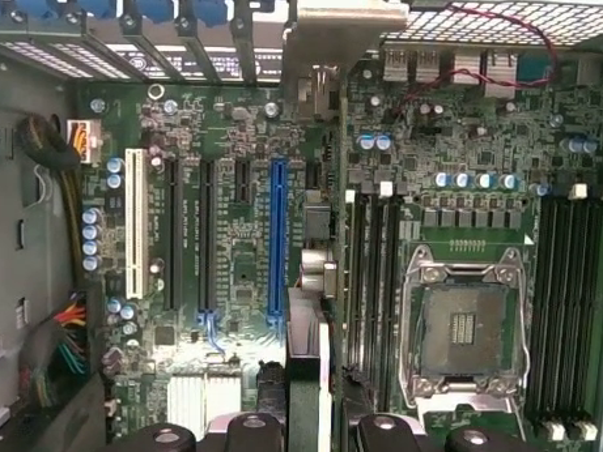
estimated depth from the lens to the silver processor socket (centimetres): 32.0
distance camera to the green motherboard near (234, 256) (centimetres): 30.7
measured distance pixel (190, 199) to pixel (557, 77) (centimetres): 22.9
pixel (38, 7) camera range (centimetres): 17.5
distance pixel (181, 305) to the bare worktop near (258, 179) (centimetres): not in the image
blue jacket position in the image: no blue jacket in this image
